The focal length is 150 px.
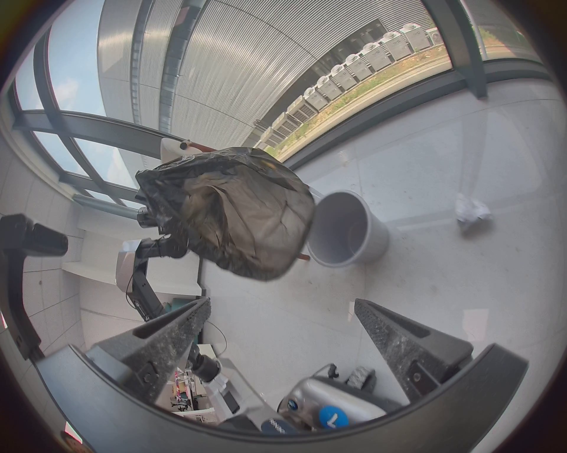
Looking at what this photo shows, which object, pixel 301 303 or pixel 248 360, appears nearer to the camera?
pixel 301 303

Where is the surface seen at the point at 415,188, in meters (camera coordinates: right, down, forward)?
(0.469, -0.135, 0.425)

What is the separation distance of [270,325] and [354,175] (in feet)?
3.287

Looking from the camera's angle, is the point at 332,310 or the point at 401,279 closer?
the point at 401,279

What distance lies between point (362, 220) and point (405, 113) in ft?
1.749

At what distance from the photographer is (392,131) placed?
1.673 feet

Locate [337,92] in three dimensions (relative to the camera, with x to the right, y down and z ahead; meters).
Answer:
(0.255, -0.622, 0.542)

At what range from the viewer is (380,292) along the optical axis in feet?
1.532

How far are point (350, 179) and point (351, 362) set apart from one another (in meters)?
0.793

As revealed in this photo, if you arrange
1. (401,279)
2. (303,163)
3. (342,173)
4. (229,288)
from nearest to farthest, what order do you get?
(401,279) → (342,173) → (303,163) → (229,288)

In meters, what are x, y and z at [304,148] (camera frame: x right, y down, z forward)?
(0.142, -0.500, 0.905)

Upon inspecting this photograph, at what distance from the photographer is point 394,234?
472 mm

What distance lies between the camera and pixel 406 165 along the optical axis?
0.459 metres

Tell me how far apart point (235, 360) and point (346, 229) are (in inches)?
62.76

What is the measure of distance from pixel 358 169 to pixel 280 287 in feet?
2.575

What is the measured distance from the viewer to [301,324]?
2.333ft

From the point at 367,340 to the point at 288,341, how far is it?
1.521 feet

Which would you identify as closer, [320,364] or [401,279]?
[401,279]

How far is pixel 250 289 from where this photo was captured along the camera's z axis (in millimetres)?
1196

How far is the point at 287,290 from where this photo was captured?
33.59 inches

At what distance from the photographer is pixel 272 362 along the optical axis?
795mm

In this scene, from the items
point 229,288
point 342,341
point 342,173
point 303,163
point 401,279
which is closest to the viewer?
point 401,279

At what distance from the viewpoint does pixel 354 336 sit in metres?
0.490
